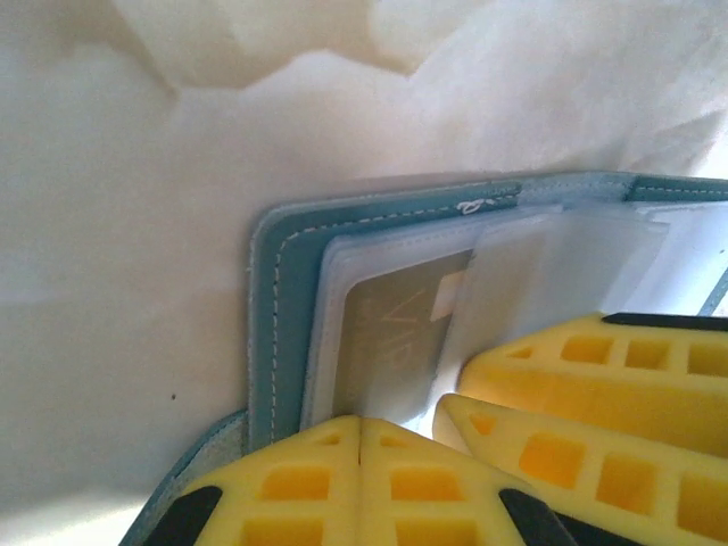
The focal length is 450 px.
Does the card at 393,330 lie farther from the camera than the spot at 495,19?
yes
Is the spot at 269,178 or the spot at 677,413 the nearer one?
the spot at 269,178
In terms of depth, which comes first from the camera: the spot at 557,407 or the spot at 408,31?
the spot at 408,31
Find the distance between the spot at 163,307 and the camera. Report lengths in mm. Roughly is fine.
64 mm
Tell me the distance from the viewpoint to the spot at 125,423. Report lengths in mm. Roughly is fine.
70 mm
